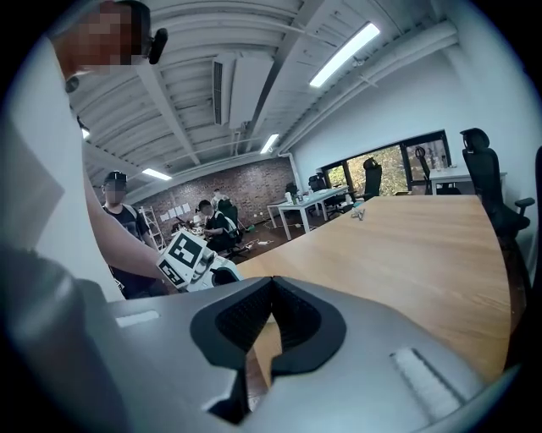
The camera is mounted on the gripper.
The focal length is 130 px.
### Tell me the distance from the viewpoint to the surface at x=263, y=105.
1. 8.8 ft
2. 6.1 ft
2

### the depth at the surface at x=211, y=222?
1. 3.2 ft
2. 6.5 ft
2

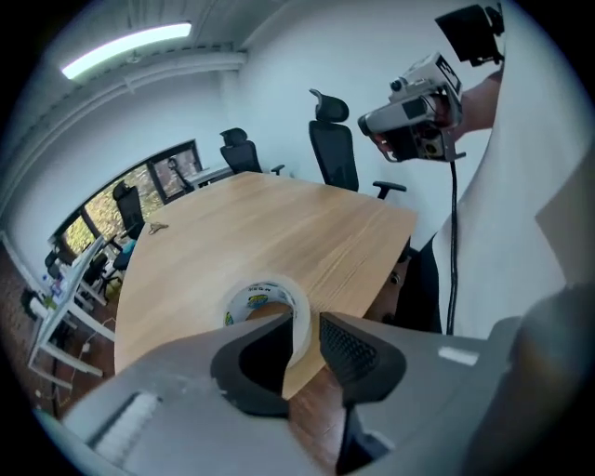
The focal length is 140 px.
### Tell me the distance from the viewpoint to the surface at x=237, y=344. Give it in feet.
0.2 ft

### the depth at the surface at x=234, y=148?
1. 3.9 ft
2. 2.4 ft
1

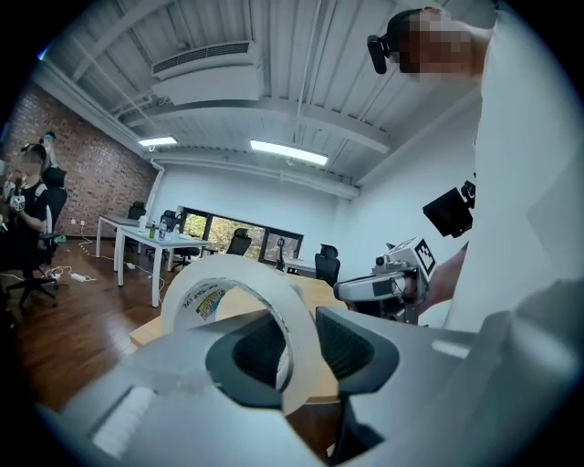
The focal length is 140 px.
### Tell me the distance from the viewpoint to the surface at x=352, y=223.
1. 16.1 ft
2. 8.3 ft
2

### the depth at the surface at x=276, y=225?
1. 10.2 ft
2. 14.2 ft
1

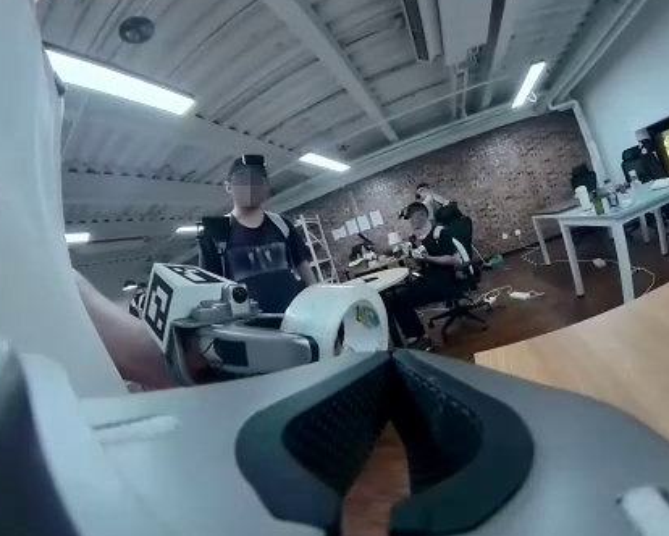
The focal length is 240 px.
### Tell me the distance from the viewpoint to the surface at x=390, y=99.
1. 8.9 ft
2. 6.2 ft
1

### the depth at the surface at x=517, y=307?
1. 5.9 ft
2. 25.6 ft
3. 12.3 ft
1

